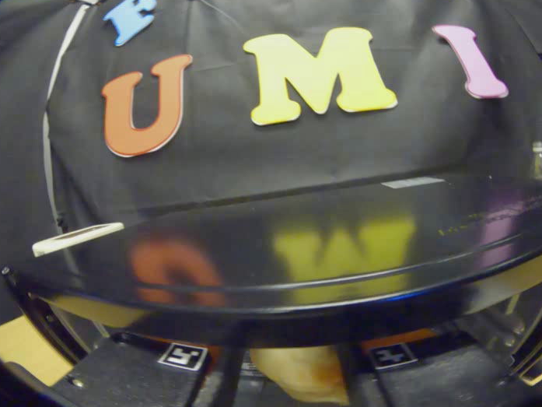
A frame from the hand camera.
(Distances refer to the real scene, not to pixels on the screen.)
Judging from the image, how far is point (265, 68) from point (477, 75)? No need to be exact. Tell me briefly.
I get 61 centimeters.
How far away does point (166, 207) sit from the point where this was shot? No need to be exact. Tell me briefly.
Close to 61 centimeters.
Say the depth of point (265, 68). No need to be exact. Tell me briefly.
Approximately 55 centimeters.
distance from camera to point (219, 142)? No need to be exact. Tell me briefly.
58 centimeters.
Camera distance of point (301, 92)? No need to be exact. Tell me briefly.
Around 54 centimeters.
